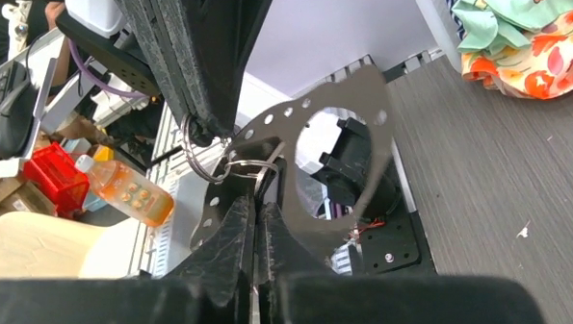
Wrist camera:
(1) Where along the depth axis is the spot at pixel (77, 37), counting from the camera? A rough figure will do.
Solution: 41 cm.
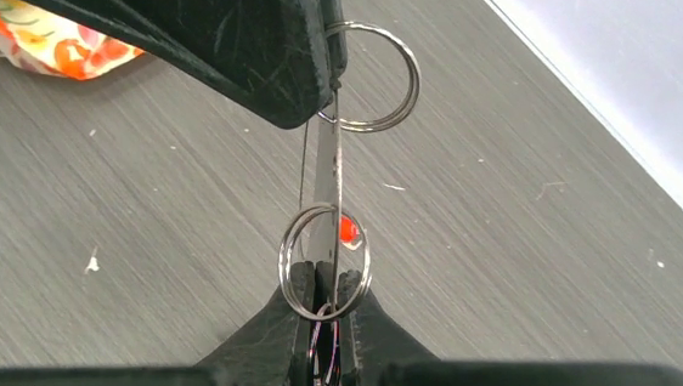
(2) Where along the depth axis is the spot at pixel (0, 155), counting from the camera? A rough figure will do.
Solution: 43 cm.
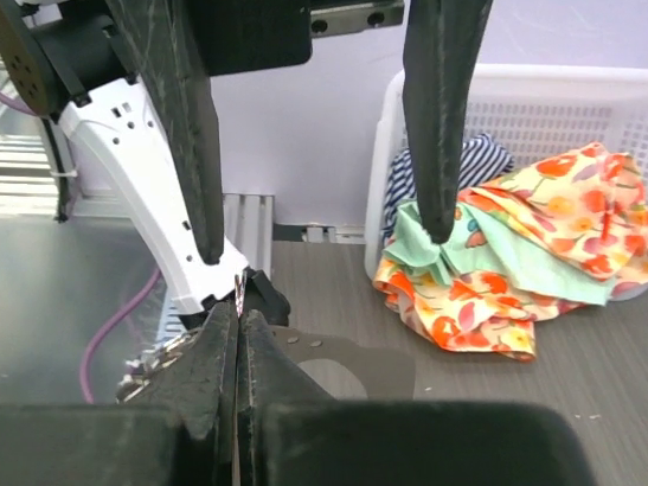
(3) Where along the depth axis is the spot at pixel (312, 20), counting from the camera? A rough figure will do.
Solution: 18 cm.
